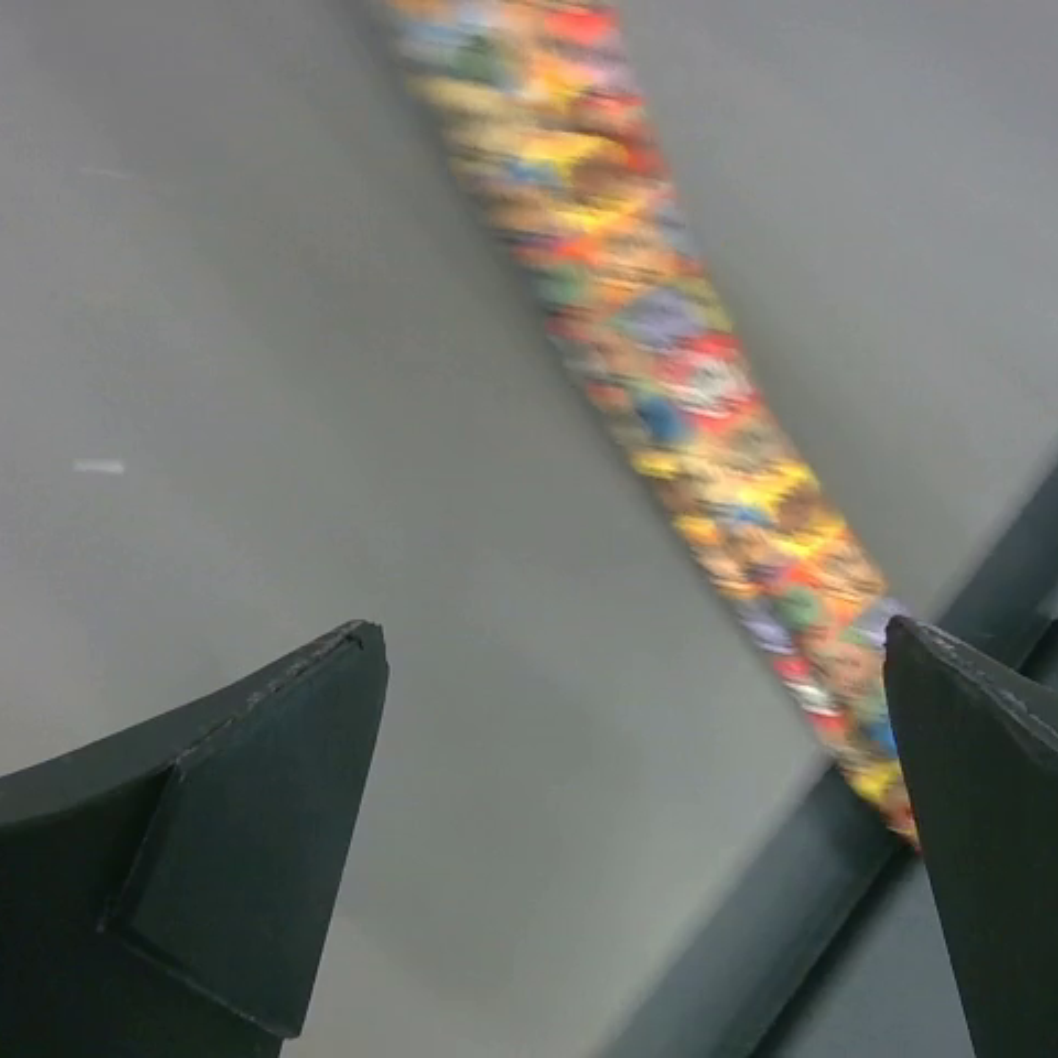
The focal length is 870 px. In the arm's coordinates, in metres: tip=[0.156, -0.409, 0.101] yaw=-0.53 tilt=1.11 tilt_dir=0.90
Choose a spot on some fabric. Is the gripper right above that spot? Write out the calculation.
Fabric: at (675, 395)
Where the gripper would land: (531, 675)
Gap right in the picture ≈ 0.035 m
Gap up in the picture ≈ 0.076 m
Picture right, in the arm's axes = (cos(yaw), sin(yaw)) = (cos(-0.53), sin(-0.53)) = (0.863, -0.506)
Picture up, in the arm's axes = (-sin(yaw), cos(yaw)) = (0.506, 0.863)
Move = gap right * picture right + gap up * picture up = 0.035 * (0.863, -0.506) + 0.076 * (0.506, 0.863) = (0.069, 0.048) m
New position = tip + move = (0.156, -0.409) + (0.069, 0.048) = (0.225, -0.361) m
Length of the move = sqrt(0.069^2 + 0.048^2) = 0.084 m
Lined up (within 0.02 m)? 0.084 >= 0.02, so no
